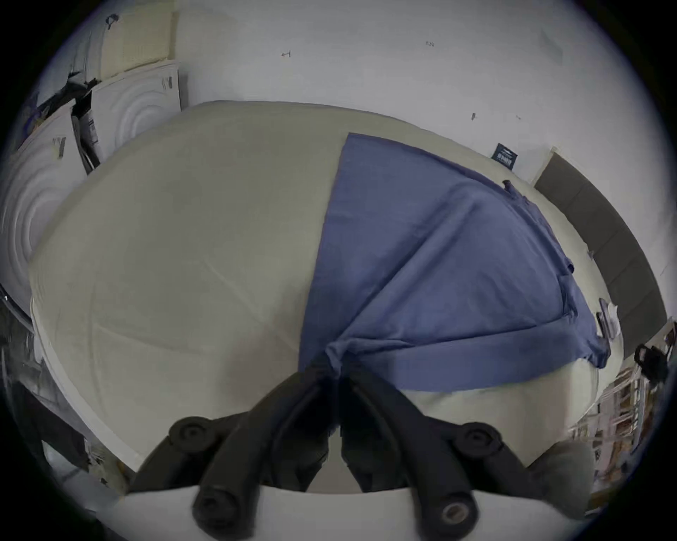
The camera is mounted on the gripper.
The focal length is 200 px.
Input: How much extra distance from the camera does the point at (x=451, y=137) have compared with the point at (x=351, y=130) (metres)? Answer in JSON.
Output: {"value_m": 0.345}
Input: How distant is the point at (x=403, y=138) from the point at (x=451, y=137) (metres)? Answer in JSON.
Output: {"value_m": 0.582}
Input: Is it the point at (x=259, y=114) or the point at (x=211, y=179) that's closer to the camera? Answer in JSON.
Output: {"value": "point at (x=211, y=179)"}
